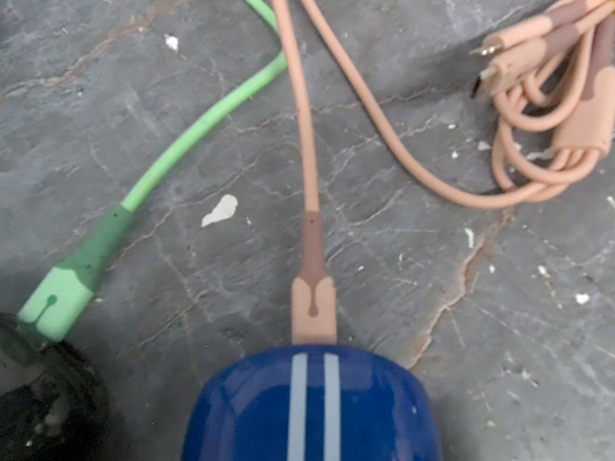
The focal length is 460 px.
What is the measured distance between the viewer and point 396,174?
0.135 m

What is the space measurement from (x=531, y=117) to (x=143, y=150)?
0.116 m

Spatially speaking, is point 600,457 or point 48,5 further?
point 48,5

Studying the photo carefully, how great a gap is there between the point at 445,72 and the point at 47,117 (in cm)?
12.1

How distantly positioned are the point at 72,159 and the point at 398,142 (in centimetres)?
9.4

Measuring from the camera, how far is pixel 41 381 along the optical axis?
4.04 inches

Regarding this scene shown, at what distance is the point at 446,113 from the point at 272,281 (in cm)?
7.1

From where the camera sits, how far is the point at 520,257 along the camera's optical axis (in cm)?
12.7

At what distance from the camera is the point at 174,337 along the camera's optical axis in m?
0.128

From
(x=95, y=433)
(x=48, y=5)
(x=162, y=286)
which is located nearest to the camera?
(x=95, y=433)

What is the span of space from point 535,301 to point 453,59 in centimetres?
7.4

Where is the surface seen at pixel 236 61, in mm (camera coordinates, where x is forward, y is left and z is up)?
(146, 21, 49)

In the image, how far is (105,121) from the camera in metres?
0.144

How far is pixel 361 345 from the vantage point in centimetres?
12.4

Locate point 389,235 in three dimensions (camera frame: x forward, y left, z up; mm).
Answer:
(131, -24, -1)

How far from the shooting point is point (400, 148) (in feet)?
0.438

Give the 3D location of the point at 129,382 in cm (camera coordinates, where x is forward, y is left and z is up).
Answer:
(12.6, 4.5, -3.7)

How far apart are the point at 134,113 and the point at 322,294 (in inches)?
3.06

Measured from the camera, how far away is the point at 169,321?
0.422ft

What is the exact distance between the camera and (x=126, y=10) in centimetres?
15.2

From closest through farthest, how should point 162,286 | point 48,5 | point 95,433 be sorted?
point 95,433 < point 162,286 < point 48,5

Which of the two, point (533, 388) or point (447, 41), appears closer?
point (533, 388)

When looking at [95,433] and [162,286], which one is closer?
[95,433]
